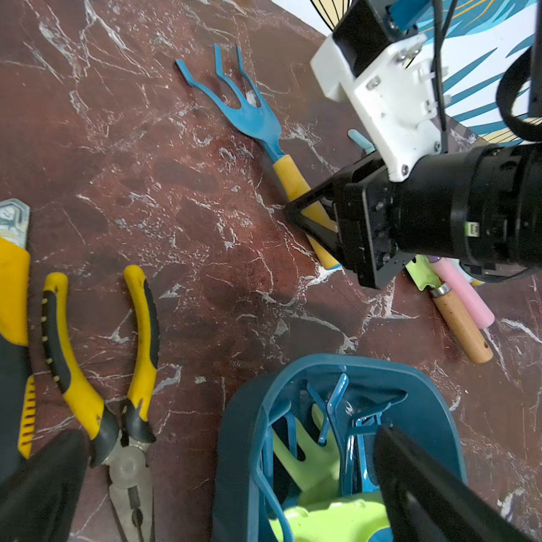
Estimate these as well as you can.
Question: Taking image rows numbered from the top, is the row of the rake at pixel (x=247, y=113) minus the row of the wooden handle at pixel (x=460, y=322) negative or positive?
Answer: negative

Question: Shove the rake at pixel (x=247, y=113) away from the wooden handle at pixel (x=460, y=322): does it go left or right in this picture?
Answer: left

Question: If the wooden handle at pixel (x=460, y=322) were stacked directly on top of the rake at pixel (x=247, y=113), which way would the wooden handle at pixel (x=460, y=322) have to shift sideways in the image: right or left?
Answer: left

